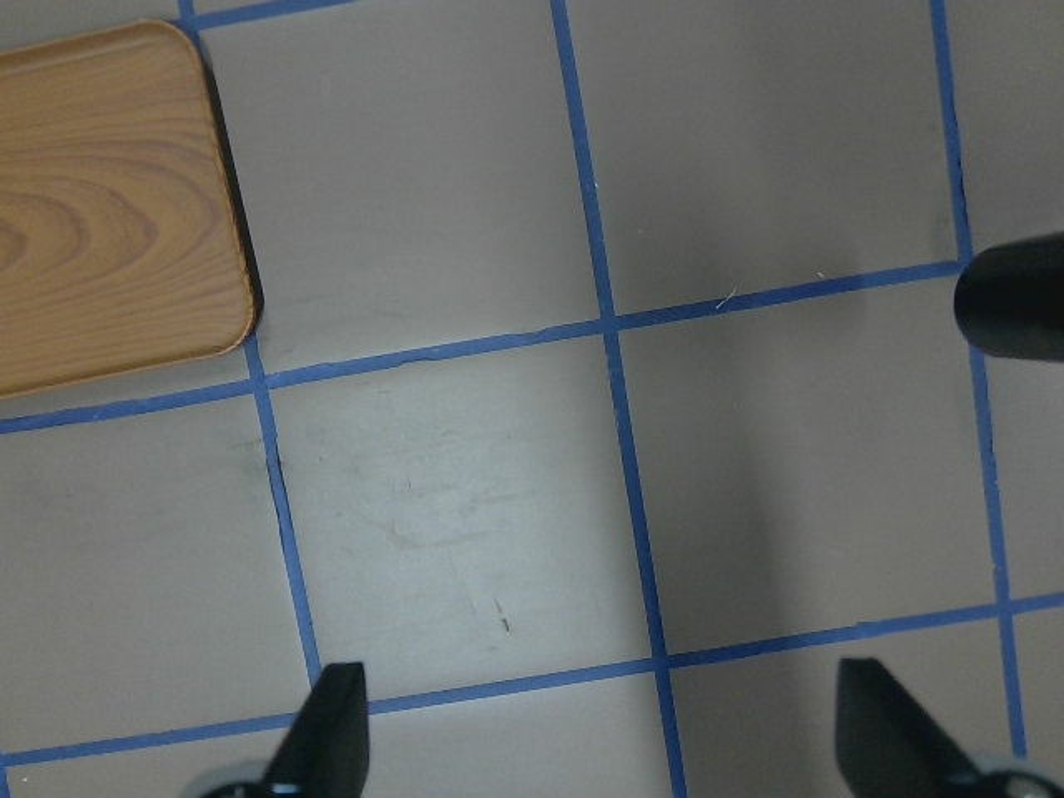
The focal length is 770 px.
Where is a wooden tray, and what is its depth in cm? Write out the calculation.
Position in the image: (123, 266)
Endpoints: (66, 40), (132, 370)
Apparent span = √((132 − 66)² + (370 − 40)²) = 337 px
Physical span ≈ 21.8 cm
Depth = focal length × physical span ÷ apparent span = 770 × 21.8 ÷ 337 = 49.8 cm
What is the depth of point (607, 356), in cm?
51.8
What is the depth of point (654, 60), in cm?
50.0
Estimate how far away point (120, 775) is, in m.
0.549
